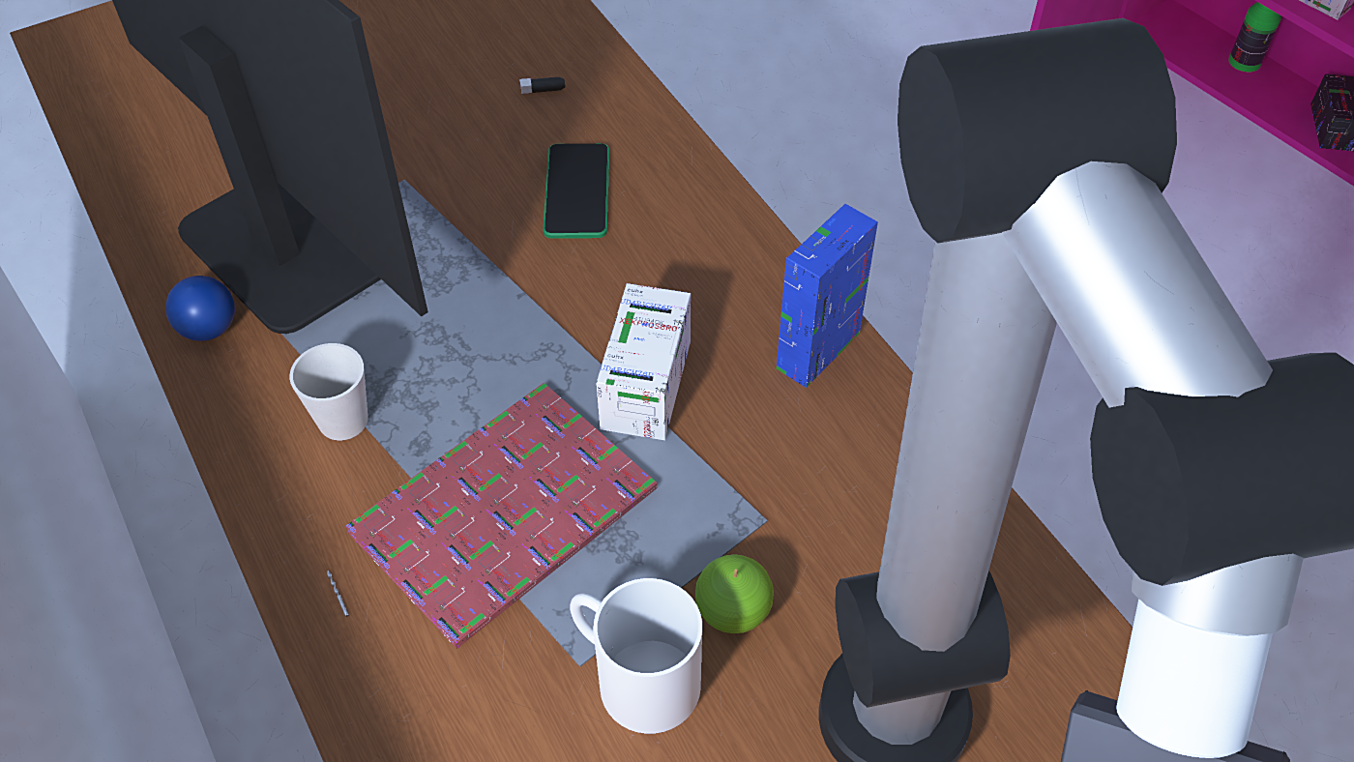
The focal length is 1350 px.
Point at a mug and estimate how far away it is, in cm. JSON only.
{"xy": [645, 644], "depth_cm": 117.6}
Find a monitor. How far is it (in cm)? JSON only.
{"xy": [295, 134], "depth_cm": 123.4}
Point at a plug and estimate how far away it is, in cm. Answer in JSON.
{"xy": [542, 84], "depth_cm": 161.2}
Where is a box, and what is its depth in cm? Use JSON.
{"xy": [825, 294], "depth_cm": 125.3}
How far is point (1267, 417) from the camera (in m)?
0.600
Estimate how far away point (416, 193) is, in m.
1.516
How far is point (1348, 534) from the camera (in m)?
0.612
